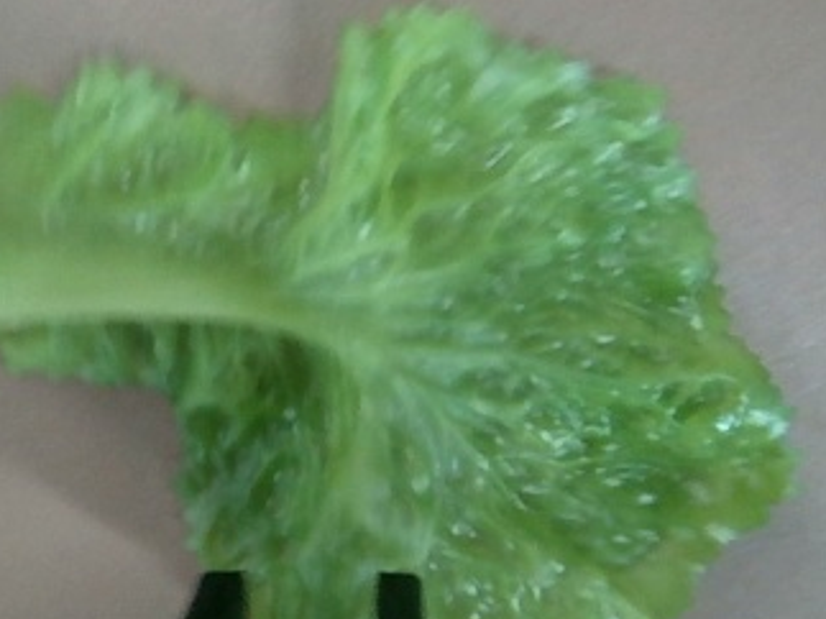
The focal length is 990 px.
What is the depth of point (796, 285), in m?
0.183
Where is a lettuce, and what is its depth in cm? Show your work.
Pixel: (425, 315)
Edge pixels: (58, 100), (673, 613)
Span in the image = sqrt((673 - 58)^2 + (613 - 100)^2) = 801 px
Actual span: about 14.6 cm
Depth = focal length * actual span / span in the image = 990 * 14.6 / 801 = 18.0 cm
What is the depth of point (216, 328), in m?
0.165
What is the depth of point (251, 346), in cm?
16.7
